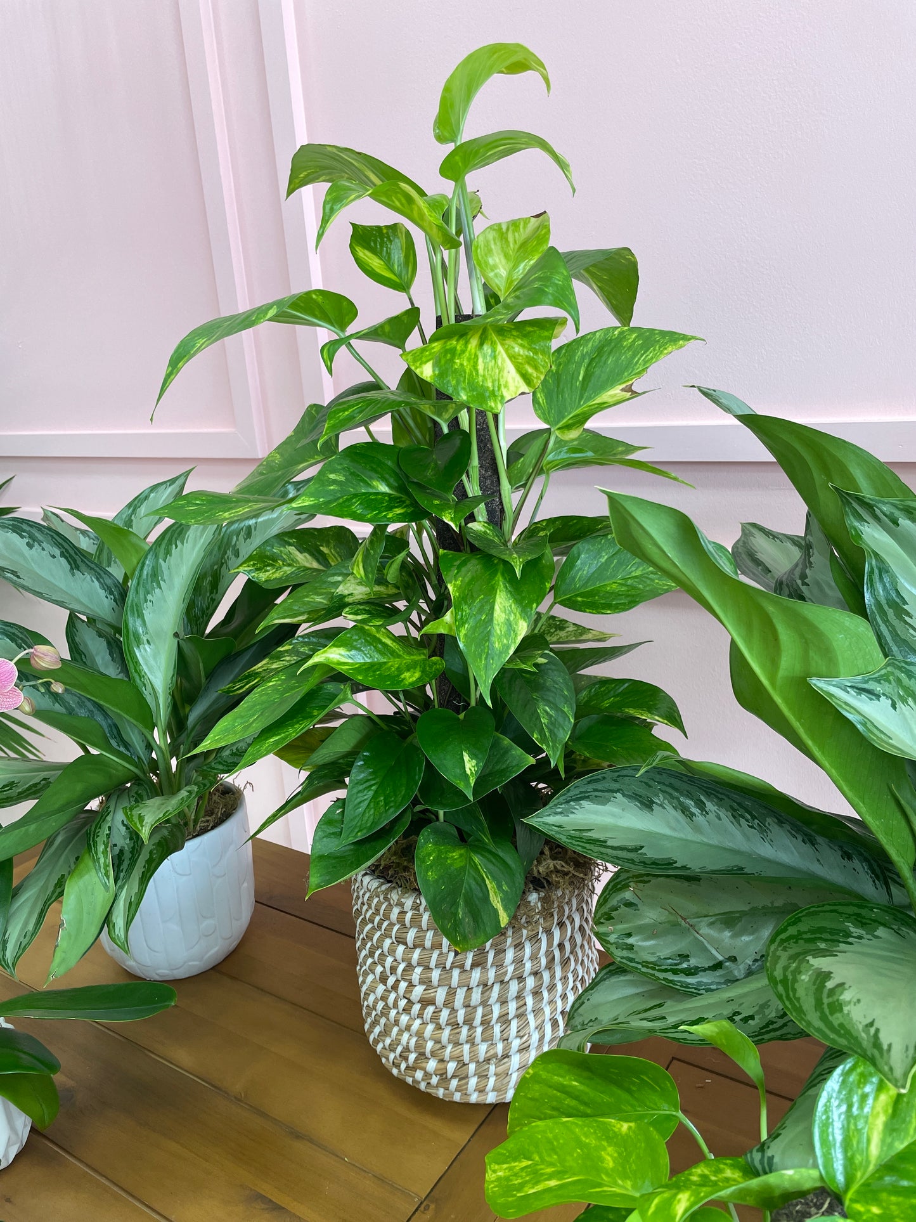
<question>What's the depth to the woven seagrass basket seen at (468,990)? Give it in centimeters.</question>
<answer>Around 92.2 centimeters</answer>
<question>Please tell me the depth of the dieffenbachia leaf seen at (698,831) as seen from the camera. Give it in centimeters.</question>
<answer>Around 71.3 centimeters</answer>
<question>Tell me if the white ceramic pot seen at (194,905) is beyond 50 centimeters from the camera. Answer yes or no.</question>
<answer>Yes</answer>
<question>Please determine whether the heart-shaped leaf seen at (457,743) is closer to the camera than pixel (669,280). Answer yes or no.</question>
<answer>Yes</answer>
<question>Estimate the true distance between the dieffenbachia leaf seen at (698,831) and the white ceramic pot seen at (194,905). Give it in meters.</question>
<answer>Around 0.628 meters</answer>
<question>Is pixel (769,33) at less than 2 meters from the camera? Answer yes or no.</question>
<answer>Yes</answer>
